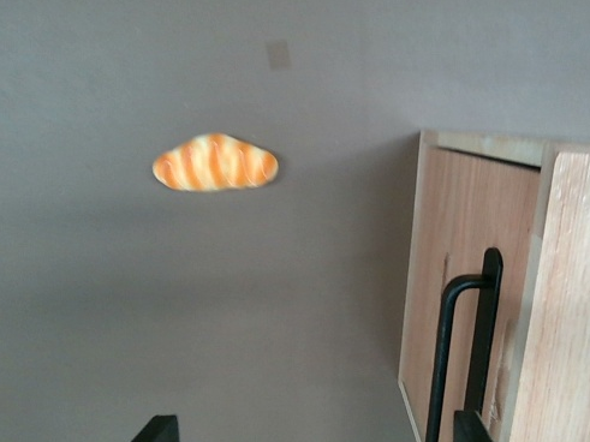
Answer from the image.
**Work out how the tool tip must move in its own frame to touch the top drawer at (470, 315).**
0.113 m to the right; 0.037 m down; 0.213 m forward.

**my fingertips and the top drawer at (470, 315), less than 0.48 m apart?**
Yes.

